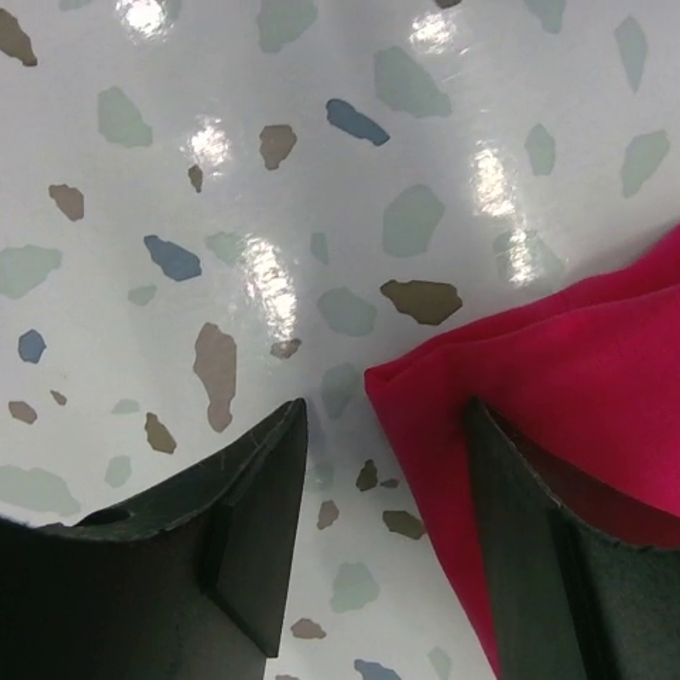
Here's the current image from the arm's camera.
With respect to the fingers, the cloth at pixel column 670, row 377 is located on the right.
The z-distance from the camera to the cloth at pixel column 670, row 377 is 12.8 cm.
